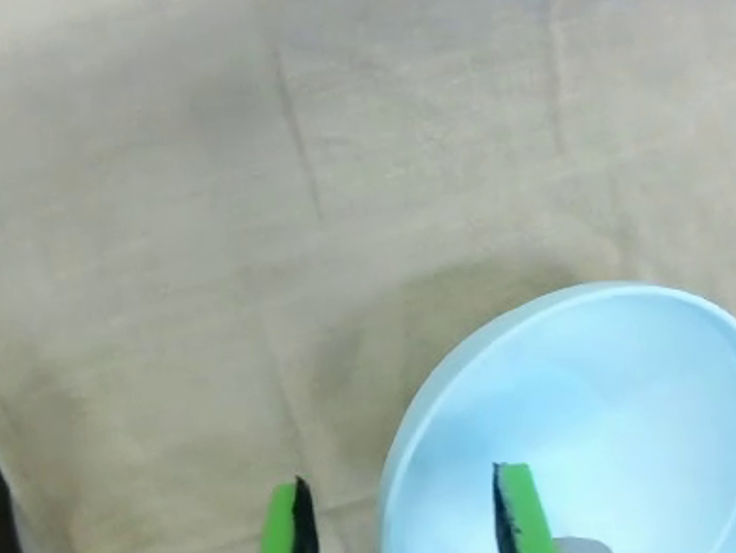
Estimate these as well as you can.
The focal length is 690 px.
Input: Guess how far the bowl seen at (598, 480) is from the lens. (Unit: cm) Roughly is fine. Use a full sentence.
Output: The scene depth at the bowl seen at (598, 480) is 17 cm.
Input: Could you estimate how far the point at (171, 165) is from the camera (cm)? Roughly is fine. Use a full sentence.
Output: The point at (171, 165) has a depth from the camera of 17 cm.
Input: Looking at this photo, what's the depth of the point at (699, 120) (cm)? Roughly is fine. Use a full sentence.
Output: Relative to the camera, the point at (699, 120) sits at a depth of 20 cm.
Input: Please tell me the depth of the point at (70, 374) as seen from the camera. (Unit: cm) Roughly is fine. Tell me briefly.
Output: The point at (70, 374) sits 17 cm from the camera.
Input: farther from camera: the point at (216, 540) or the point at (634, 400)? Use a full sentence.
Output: Of the point at (216, 540) and the point at (634, 400), the more distant from the viewpoint is the point at (216, 540).
